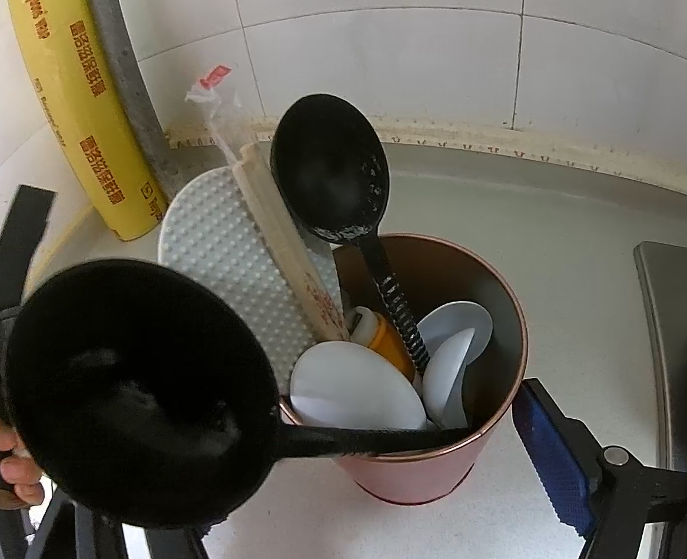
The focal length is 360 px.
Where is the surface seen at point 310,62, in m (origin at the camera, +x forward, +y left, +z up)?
(0.424, 0.052, 0.287)

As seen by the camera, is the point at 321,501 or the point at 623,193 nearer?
the point at 321,501

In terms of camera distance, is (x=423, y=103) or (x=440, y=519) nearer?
(x=440, y=519)

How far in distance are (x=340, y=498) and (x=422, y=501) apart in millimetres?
58

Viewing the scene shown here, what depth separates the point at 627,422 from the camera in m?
0.196

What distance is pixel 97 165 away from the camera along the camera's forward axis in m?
0.396

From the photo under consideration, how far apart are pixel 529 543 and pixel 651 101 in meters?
0.527

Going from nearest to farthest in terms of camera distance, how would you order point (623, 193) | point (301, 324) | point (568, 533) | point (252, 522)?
point (301, 324) → point (568, 533) → point (252, 522) → point (623, 193)

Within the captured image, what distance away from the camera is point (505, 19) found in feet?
1.023

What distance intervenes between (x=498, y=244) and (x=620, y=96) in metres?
0.295

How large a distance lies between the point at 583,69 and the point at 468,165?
20.7 centimetres

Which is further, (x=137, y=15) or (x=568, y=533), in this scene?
(x=137, y=15)

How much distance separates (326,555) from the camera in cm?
19.4

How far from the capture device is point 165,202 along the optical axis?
1.638 feet

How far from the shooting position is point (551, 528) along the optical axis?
171 millimetres

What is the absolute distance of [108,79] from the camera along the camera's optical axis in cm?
35.9

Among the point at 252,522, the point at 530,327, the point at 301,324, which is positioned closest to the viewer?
the point at 301,324

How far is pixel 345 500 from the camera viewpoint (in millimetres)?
216

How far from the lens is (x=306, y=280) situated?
4.36 inches

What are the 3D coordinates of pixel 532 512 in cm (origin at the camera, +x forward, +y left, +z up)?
(18.2, -12.0, -15.7)

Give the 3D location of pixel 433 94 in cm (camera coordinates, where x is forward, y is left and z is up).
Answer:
(42.2, -11.2, 24.2)

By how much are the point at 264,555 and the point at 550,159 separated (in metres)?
0.501

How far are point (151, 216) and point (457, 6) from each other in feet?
1.617
